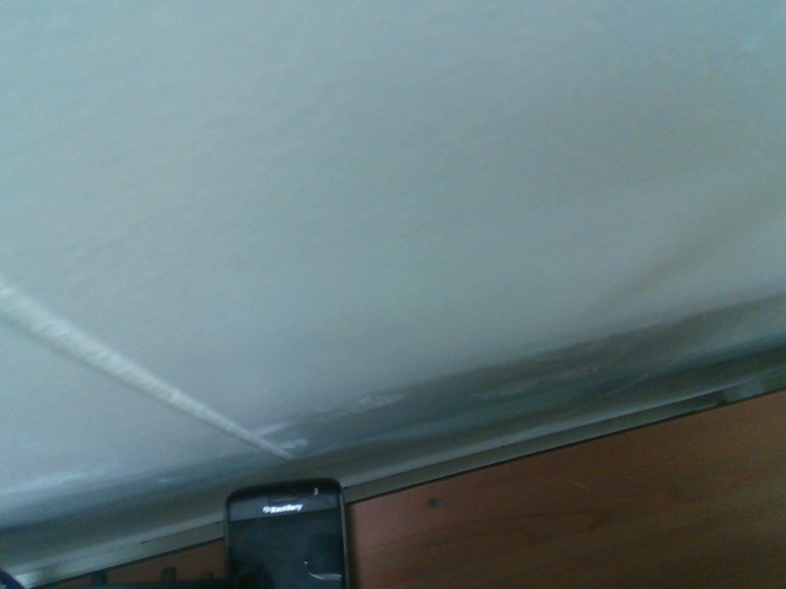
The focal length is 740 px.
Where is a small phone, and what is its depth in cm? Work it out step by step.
Location: (285, 536)
Edge pixels: (226, 540), (345, 532)
Apparent size = sqrt((345 - 226)^2 + (540 - 532)^2) = 119 px
True size: about 5.8 cm
Depth = focal length * true size / apparent size = 740 * 5.8 / 119 = 36.1 cm
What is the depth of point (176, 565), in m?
0.377
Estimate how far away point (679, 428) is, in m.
0.405
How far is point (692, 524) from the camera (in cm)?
39.1
